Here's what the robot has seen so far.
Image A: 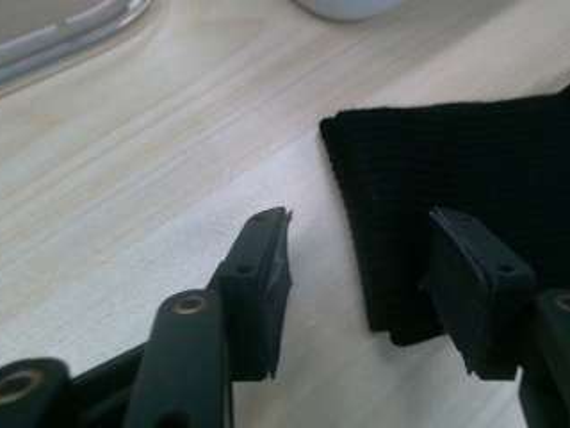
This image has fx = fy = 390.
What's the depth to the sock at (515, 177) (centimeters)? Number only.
12.3

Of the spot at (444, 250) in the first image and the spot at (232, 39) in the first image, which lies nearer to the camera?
spot at (444, 250) in the first image

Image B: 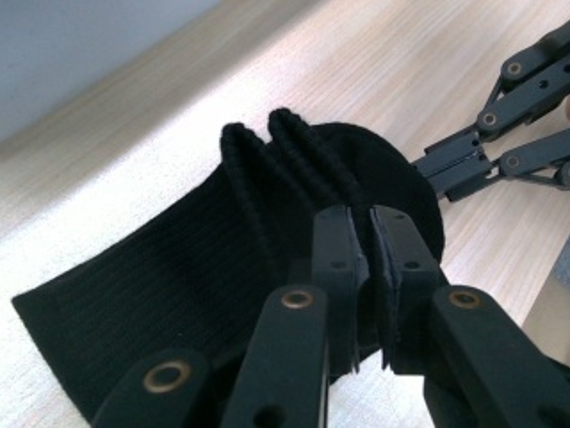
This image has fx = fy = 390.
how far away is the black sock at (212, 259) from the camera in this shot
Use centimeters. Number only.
14.6

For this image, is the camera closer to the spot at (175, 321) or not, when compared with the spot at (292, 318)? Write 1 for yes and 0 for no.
0

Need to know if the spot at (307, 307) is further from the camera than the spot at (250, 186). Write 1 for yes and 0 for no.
0

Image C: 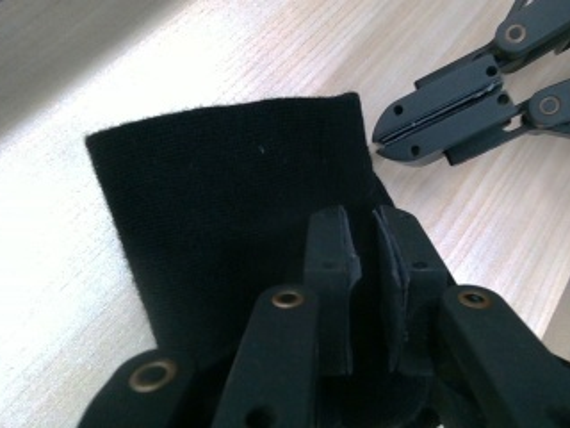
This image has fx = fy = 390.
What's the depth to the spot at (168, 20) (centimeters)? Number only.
12.9

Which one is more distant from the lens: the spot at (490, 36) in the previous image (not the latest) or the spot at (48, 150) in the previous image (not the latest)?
spot at (490, 36) in the previous image (not the latest)

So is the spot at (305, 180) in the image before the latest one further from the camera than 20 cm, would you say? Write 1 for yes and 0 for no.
0

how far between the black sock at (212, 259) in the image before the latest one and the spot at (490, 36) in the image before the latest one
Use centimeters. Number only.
21.5

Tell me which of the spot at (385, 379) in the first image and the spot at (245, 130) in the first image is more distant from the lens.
spot at (245, 130) in the first image

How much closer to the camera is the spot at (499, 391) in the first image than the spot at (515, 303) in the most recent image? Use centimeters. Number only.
3.6

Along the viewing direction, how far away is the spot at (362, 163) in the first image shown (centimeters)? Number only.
10.9

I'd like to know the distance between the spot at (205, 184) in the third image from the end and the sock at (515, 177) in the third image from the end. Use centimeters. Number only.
10.4

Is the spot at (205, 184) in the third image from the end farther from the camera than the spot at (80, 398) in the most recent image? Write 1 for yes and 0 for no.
1

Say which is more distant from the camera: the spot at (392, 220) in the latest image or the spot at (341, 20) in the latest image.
spot at (341, 20) in the latest image

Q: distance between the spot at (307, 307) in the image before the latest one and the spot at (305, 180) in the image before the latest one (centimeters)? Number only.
7.7

